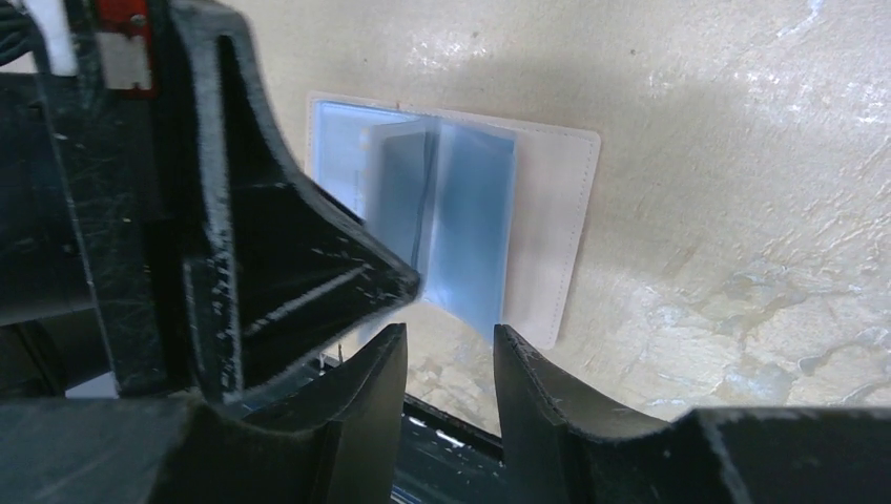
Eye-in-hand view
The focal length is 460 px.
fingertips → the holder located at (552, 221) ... 0.088 metres
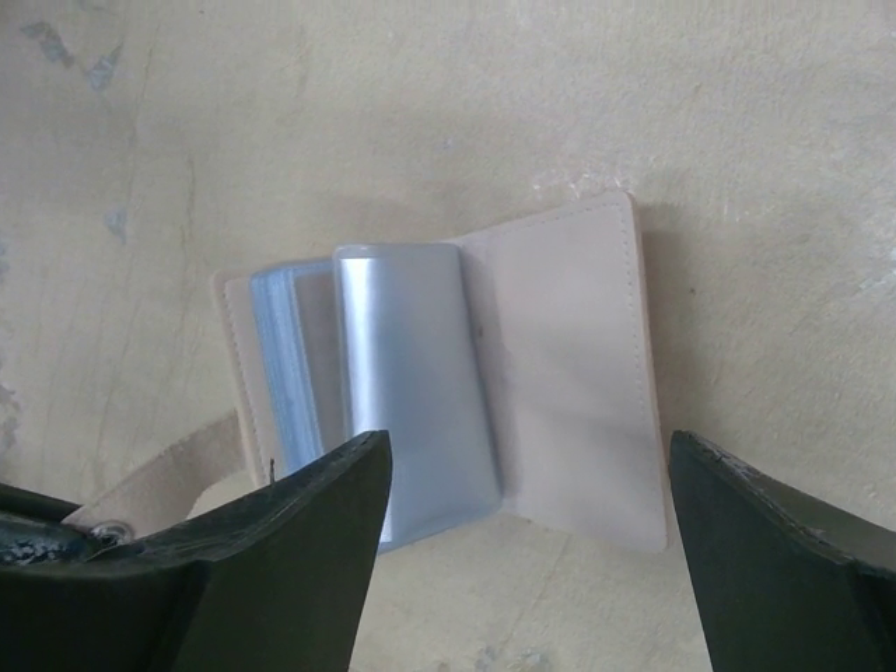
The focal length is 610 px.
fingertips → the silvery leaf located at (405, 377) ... 0.056 metres
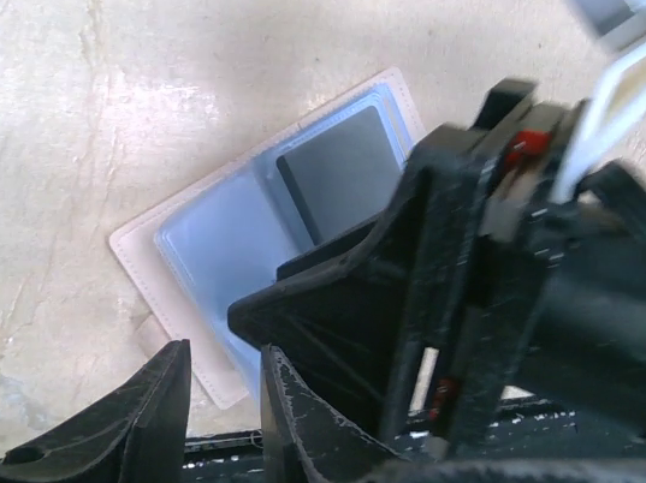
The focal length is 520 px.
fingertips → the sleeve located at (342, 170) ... 0.133 metres
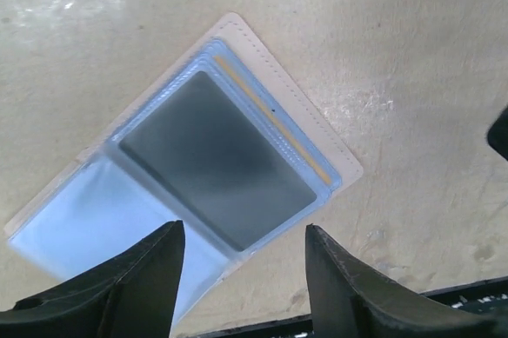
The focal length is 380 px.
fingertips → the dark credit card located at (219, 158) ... 0.050 metres
